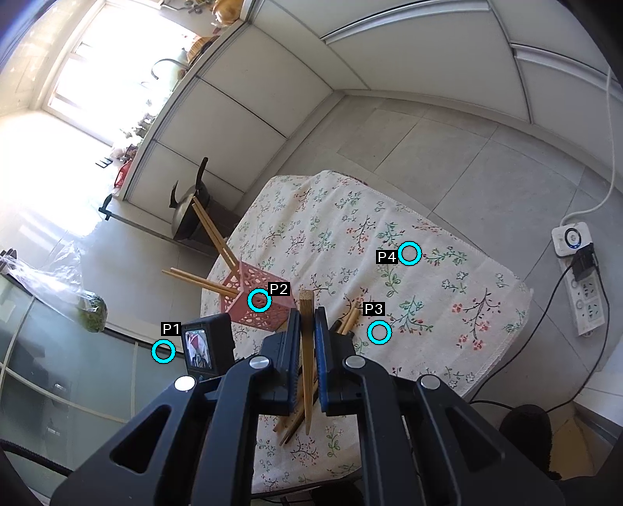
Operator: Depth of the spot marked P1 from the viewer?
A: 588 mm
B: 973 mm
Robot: A
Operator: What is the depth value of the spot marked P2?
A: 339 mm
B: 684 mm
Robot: A
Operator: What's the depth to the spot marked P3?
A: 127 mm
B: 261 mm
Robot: B
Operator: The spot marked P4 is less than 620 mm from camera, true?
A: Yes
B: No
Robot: A
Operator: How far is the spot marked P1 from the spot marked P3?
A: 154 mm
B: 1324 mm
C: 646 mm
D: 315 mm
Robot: C
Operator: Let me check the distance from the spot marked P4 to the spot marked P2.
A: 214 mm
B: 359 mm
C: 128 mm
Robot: A
